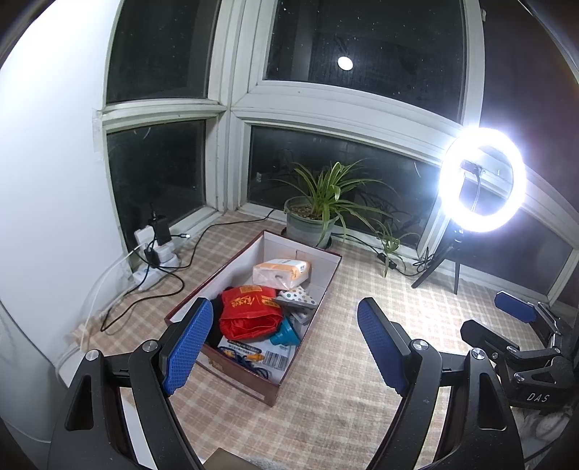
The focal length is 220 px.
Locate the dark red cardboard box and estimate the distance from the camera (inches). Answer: (x=270, y=392), 9.3 inches
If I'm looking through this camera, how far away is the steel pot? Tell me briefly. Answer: I can't spot any steel pot.
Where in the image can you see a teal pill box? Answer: There isn't a teal pill box in this view.
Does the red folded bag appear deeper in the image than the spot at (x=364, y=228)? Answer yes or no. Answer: No.
